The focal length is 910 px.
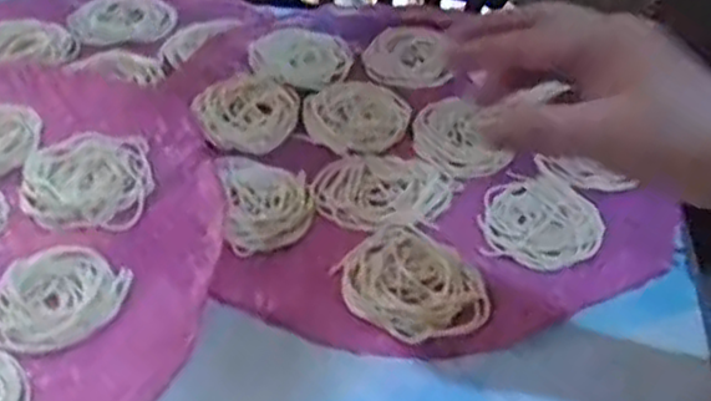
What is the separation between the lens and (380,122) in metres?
0.616

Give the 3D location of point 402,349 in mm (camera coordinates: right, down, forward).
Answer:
(24, 75, 467)

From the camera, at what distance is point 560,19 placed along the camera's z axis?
0.394m

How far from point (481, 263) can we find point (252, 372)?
0.146m

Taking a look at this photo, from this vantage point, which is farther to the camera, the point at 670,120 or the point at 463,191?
the point at 463,191

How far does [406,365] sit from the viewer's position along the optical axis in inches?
18.07

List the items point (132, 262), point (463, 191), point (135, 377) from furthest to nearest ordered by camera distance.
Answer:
point (463, 191), point (132, 262), point (135, 377)

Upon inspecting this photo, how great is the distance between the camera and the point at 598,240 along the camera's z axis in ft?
1.728

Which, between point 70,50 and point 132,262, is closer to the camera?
point 132,262

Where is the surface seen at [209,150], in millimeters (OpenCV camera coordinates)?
(-92, -32, 575)

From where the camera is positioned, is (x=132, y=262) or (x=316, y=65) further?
(x=316, y=65)

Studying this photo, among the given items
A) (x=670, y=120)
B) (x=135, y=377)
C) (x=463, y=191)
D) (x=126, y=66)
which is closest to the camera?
(x=670, y=120)

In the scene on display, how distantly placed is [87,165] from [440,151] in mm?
221

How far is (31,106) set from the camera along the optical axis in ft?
1.971

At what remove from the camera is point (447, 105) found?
623mm

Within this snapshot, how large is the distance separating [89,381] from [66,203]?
0.415ft

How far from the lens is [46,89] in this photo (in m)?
0.621

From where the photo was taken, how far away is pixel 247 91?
0.629 metres

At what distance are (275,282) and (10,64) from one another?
286 millimetres

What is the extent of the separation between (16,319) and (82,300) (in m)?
0.033

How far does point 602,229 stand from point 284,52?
270mm

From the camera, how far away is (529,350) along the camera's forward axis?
1.541ft

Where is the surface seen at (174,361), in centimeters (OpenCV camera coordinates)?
(-8.9, 8.0, 45.6)
